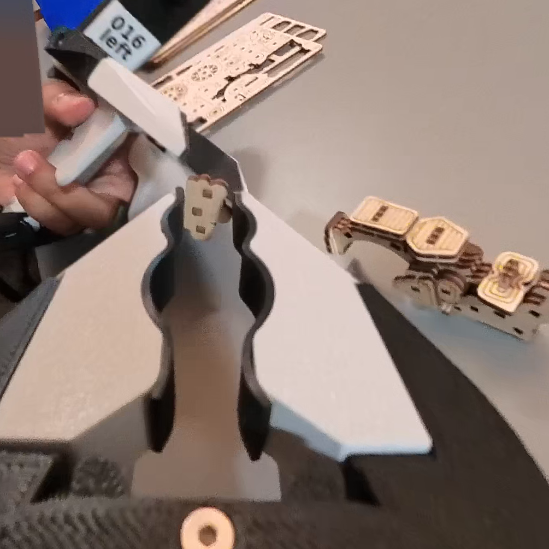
Q1. Estimate the camera's range to pixel 94,127. Measure in centimetres. Leave out the unit.
A1. 18.1

Q2. Tell me the distance between the camera and the grey table at 481,106. Measure in centimetres. Leave out the unit.
A2. 26.3

Q3. Are the camera and pixel 201,94 separated by more than 70 cm?
A3. no

